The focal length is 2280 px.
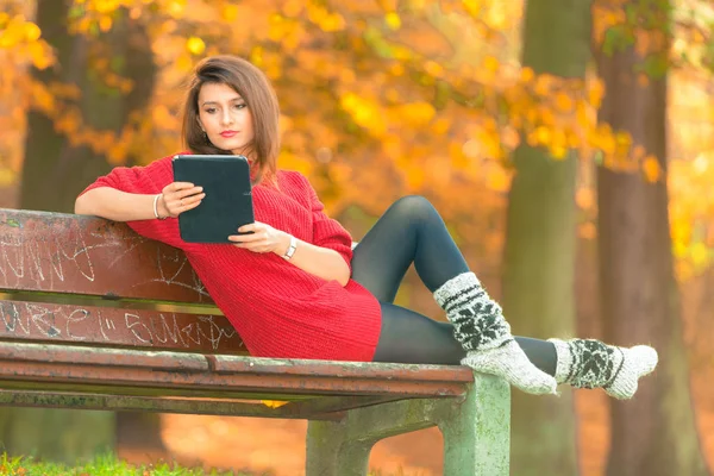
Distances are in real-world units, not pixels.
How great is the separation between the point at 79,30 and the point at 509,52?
890 inches

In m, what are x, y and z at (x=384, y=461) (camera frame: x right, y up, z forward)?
(0.41, -3.30, 33.69)

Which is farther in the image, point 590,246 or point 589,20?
point 590,246

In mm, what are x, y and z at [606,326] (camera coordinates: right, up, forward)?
(2432, -865, 22245)

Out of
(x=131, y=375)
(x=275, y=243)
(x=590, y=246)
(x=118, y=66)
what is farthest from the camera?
(x=590, y=246)

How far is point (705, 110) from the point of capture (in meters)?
35.3

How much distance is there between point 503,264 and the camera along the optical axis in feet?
63.0

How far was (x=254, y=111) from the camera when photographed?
28.1 ft

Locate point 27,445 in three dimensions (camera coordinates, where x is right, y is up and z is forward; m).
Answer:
(-2.55, -1.61, 17.67)

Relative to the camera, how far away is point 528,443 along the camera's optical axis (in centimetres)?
1850

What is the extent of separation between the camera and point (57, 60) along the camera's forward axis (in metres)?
18.8

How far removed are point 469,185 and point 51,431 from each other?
20491 millimetres

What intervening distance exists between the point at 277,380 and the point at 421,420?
1160mm

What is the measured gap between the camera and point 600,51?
2225cm

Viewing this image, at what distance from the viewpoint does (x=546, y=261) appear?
18.6 meters

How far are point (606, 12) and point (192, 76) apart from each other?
11.0 m

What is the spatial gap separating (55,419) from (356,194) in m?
15.6

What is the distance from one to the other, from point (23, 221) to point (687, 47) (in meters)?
14.5

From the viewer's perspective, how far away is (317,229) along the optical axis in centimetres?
870

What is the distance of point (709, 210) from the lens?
3383 centimetres

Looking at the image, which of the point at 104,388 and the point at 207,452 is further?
the point at 207,452

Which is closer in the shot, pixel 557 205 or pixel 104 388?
pixel 104 388

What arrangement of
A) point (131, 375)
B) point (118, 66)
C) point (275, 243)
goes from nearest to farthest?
point (131, 375), point (275, 243), point (118, 66)
